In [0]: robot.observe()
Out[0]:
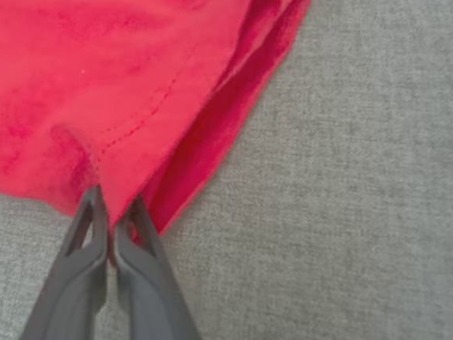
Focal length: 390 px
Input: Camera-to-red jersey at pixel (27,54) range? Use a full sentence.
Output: The red jersey at pixel (27,54) appears at a camera distance of 13.1 cm.
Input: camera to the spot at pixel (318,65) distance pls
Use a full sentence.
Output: The distance between the lens and the spot at pixel (318,65) is 13.1 cm.
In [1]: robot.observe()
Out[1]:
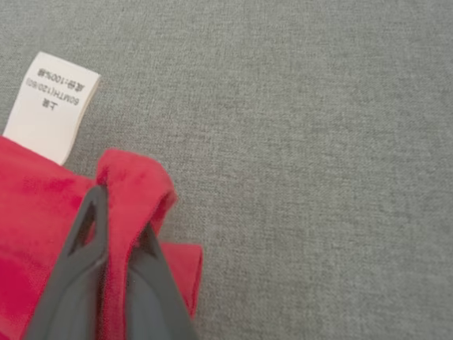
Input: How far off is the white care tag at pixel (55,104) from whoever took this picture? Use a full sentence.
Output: The estimated depth of the white care tag at pixel (55,104) from the camera is 11.5 cm.
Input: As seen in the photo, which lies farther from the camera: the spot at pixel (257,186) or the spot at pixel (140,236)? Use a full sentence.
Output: Seen from the camera, of the spot at pixel (257,186) and the spot at pixel (140,236) the further one is the spot at pixel (257,186).
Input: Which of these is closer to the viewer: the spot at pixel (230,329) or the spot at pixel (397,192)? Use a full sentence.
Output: Of the spot at pixel (230,329) and the spot at pixel (397,192), the shallower in depth is the spot at pixel (230,329).
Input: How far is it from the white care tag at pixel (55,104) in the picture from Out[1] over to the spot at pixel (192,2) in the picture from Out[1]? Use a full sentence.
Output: The real-world distance between the white care tag at pixel (55,104) in the picture from Out[1] and the spot at pixel (192,2) in the picture from Out[1] is approximately 13.4 cm.
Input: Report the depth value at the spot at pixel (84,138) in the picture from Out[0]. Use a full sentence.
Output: Along the camera's viewing axis, the spot at pixel (84,138) in the picture from Out[0] is 10.2 cm out.
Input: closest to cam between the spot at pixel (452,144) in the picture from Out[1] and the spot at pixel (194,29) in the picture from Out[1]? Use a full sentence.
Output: Depth-wise, of the spot at pixel (452,144) in the picture from Out[1] and the spot at pixel (194,29) in the picture from Out[1], the nearer is the spot at pixel (452,144) in the picture from Out[1].
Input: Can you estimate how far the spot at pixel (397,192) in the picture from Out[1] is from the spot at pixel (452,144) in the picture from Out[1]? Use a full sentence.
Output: The Euclidean distance from the spot at pixel (452,144) in the picture from Out[1] to the spot at pixel (397,192) in the picture from Out[1] measures 3.2 cm.
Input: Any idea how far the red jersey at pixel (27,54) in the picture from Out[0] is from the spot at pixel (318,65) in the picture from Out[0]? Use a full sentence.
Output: Measured point to point, the red jersey at pixel (27,54) in the picture from Out[0] and the spot at pixel (318,65) in the picture from Out[0] are 10.1 cm apart.
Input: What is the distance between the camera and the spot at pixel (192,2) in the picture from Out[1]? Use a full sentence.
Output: Relative to the camera, the spot at pixel (192,2) in the picture from Out[1] sits at a depth of 22.0 cm.
